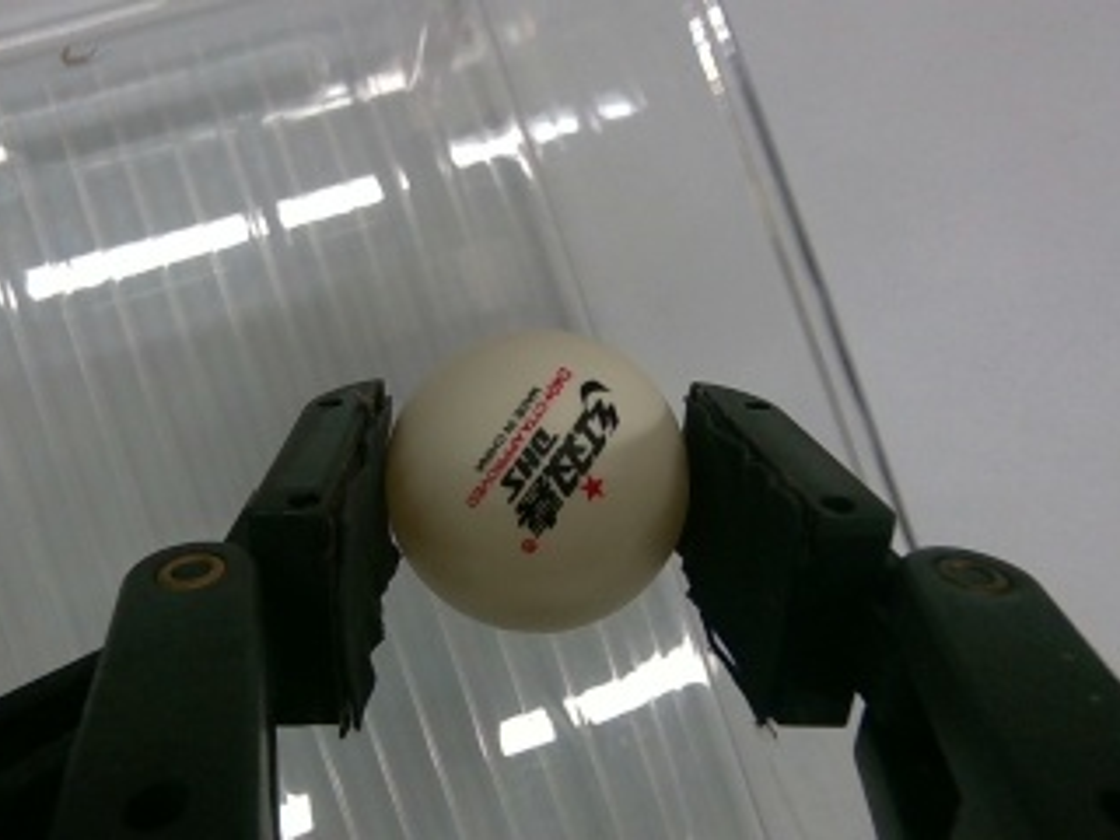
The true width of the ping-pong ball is 0.033 meters.
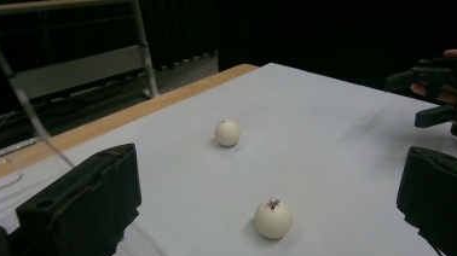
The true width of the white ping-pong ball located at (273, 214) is 0.038 meters.
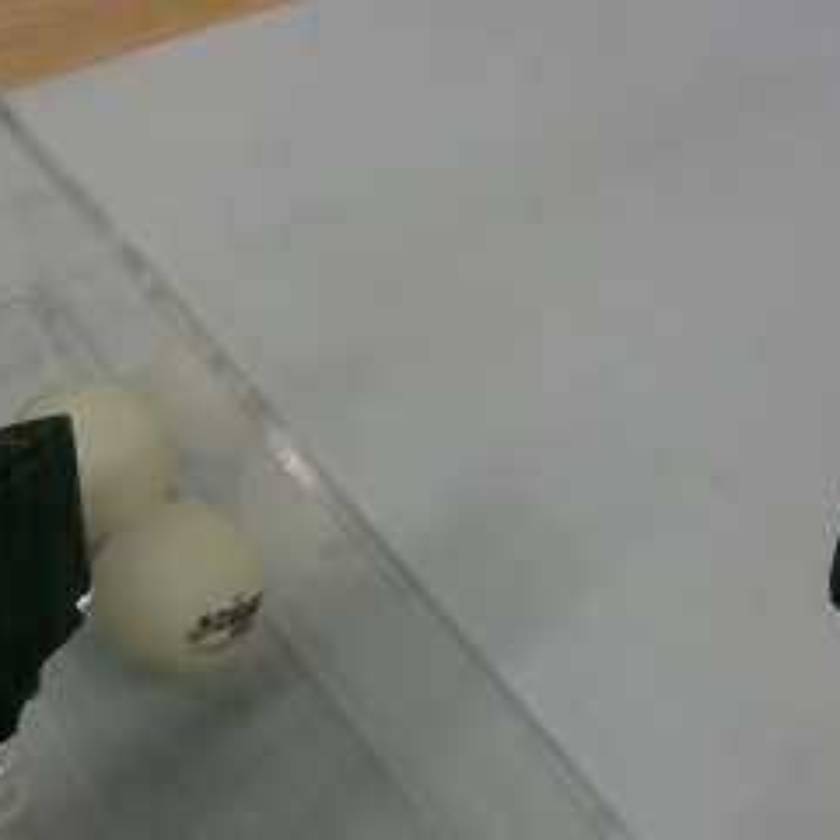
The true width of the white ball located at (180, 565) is 0.036 meters.
